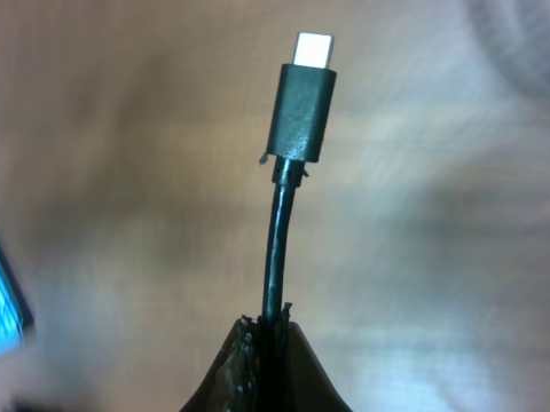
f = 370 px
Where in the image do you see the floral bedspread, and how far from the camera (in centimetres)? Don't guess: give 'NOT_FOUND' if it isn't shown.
NOT_FOUND
